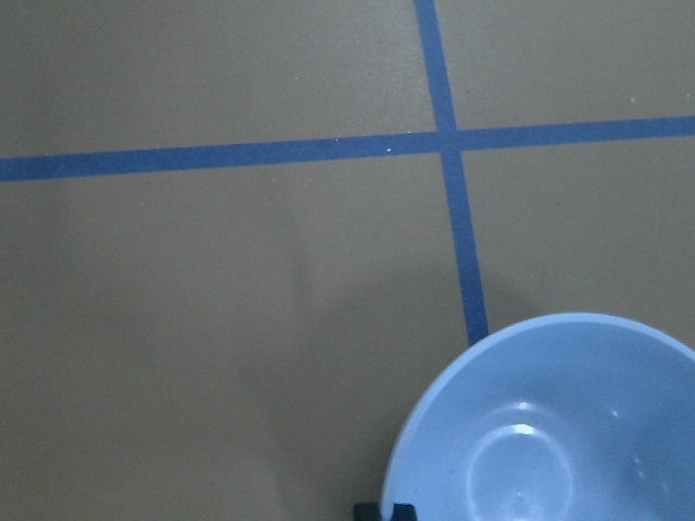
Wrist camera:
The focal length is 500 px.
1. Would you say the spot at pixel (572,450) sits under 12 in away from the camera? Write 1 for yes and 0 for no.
1
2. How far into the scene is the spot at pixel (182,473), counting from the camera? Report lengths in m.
Depth: 0.194 m.
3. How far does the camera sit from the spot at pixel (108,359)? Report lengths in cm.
It's 19.6 cm away.
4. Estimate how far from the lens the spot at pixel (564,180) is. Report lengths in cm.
About 23.6 cm from the camera.
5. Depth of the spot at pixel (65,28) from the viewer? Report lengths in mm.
I'd estimate 213 mm.
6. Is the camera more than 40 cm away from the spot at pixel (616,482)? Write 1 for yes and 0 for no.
0
